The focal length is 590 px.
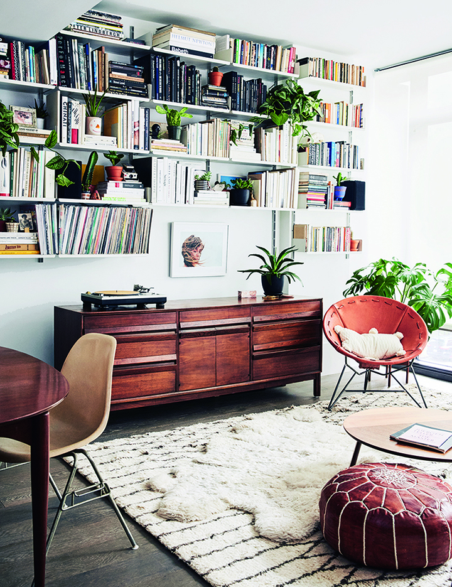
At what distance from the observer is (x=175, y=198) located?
4535 millimetres

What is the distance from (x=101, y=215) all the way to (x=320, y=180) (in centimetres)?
217

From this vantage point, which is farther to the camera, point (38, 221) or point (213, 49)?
point (213, 49)

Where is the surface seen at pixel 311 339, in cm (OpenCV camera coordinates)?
(73, 39, 503)

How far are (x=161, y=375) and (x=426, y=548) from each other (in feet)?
7.65

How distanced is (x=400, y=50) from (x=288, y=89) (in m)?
1.32

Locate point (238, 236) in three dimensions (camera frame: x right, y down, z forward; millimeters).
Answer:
(115, -512, 5250)

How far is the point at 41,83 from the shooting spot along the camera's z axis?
12.9ft

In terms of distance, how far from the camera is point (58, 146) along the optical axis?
13.3ft

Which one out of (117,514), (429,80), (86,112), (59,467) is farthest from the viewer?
(429,80)

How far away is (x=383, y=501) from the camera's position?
2.34 metres

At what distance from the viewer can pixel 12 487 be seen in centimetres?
318

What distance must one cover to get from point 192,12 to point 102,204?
1622 mm

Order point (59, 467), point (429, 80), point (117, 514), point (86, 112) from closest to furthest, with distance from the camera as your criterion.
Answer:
point (117, 514) < point (59, 467) < point (86, 112) < point (429, 80)

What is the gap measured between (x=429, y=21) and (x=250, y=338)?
2911 millimetres

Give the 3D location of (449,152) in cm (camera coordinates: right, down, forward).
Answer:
(217, -137, 570)

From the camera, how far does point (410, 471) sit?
2662 mm

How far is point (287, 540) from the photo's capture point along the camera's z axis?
260 cm

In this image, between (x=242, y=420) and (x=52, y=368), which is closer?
(x=52, y=368)

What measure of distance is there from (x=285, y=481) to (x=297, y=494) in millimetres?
164

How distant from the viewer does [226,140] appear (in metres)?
4.78

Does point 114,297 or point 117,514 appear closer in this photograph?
point 117,514

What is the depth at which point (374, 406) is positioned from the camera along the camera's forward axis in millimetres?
4750
